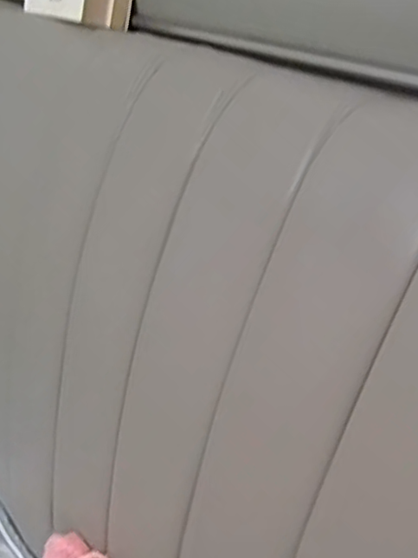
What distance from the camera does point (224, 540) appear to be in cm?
36.7

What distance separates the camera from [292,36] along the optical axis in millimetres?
382

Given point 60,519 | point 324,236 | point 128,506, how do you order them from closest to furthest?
point 324,236 < point 128,506 < point 60,519

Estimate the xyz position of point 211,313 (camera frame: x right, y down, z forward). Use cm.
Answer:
(0.1, 2.1, 37.2)

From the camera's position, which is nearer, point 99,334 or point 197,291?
point 197,291

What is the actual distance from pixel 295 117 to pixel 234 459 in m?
0.205

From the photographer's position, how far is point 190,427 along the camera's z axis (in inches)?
14.99

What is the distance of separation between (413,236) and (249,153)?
0.116m

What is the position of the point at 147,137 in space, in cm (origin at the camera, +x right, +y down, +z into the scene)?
(-4.4, -10.1, 41.5)

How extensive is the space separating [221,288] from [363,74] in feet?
0.508

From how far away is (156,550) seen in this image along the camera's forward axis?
0.428 metres

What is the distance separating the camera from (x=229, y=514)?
361mm

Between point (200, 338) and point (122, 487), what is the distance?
0.483ft

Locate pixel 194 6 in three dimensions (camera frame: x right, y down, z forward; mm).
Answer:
(-11, -207, 438)

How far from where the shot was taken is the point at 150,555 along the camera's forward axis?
43.7 centimetres

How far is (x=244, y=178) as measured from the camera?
0.371 metres

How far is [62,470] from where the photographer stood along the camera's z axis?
1.650 feet

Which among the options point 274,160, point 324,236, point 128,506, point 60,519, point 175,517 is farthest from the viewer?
point 60,519

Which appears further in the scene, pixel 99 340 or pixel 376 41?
pixel 99 340

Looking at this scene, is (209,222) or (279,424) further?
(209,222)

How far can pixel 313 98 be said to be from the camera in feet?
1.148

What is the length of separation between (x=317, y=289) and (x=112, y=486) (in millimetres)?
235

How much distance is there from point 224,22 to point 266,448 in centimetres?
29.1
